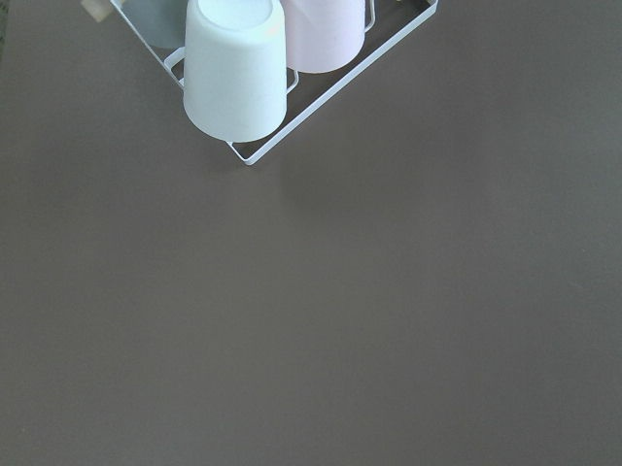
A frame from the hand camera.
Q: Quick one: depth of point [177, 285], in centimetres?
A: 41.7 centimetres
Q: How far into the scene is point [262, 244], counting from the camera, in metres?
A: 0.413 metres
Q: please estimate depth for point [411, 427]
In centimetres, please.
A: 37.5 centimetres
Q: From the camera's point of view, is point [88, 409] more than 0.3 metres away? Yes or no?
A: yes
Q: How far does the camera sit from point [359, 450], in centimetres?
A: 37.8 centimetres
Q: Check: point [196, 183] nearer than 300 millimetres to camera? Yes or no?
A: no
